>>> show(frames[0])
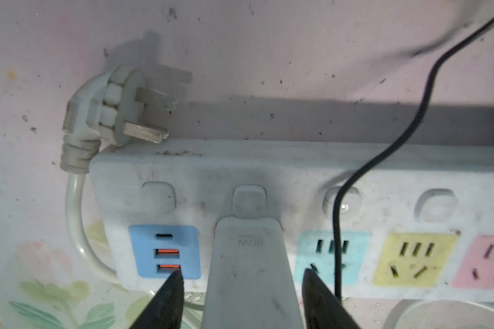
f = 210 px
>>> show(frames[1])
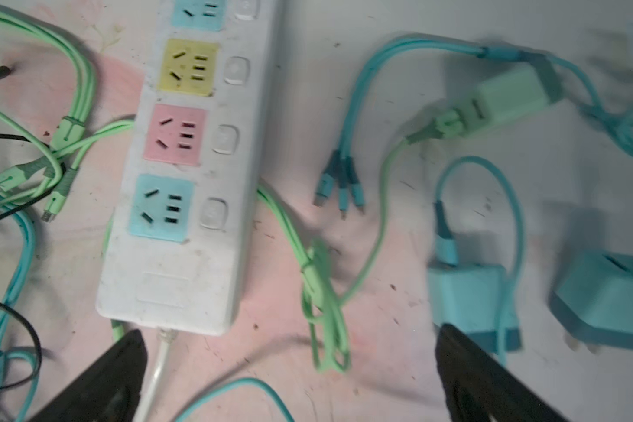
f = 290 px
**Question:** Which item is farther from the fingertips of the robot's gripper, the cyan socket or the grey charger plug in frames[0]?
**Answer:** The cyan socket.

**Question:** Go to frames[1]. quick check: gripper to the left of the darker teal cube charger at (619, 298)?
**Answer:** Yes.

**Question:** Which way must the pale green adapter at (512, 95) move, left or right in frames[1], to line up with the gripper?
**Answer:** Left.

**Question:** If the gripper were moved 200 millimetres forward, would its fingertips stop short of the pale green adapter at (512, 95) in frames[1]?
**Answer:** No.

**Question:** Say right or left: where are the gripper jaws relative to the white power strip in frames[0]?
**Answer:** Left.

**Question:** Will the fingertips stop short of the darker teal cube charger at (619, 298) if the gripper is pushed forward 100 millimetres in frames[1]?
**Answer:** No.

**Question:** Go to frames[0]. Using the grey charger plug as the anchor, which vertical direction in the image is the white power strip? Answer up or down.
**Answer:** Up.

